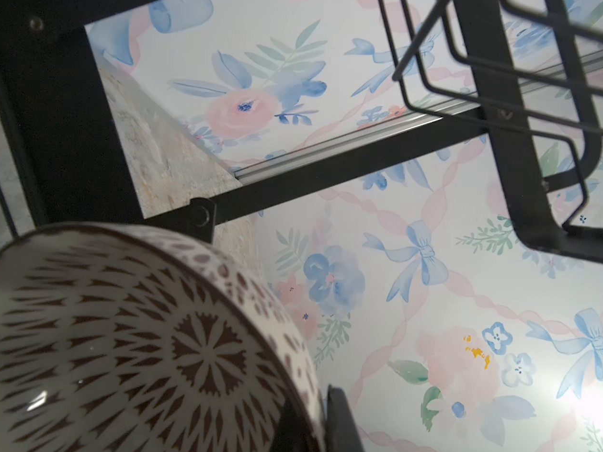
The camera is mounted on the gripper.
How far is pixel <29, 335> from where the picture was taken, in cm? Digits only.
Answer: 10.6
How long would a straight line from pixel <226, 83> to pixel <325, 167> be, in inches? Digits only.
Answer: 13.1
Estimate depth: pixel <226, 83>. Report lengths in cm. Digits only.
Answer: 41.4
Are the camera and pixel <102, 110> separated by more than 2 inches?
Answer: Yep
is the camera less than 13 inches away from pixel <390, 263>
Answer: Nope
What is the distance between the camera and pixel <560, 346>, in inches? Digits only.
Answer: 25.4
